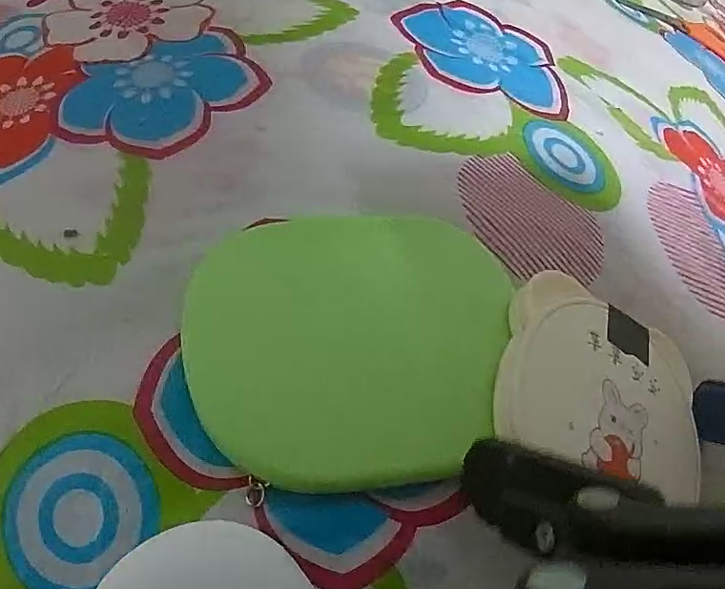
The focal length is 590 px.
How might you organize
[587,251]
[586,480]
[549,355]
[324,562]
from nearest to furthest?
1. [586,480]
2. [324,562]
3. [549,355]
4. [587,251]

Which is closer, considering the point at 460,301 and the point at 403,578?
the point at 403,578

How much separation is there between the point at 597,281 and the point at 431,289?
0.217 ft

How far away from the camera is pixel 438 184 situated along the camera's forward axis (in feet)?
0.619

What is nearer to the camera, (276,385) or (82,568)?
(82,568)

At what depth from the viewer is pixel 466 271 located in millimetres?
165

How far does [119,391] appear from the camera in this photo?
12.9 cm

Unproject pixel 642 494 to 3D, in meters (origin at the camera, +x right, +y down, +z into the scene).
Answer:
(0.047, 0.028, 0.084)

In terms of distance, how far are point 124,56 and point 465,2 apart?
0.551 ft

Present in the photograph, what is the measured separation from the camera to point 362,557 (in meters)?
0.122

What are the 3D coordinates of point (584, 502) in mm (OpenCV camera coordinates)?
(36, 29, 83)

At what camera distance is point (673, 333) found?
0.184m

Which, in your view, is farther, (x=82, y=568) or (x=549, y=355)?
(x=549, y=355)

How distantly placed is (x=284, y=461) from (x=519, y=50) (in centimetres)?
22.4

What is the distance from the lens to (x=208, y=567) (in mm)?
96

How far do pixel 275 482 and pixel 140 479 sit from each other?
0.101 ft

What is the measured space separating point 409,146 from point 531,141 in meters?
0.054

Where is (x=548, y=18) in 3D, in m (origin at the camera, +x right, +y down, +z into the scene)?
(0.109, -0.155, 0.288)

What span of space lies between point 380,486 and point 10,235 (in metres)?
0.123

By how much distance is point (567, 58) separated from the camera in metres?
0.265

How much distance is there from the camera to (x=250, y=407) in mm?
129

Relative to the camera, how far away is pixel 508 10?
27.9cm

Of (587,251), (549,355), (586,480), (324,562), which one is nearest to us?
(586,480)
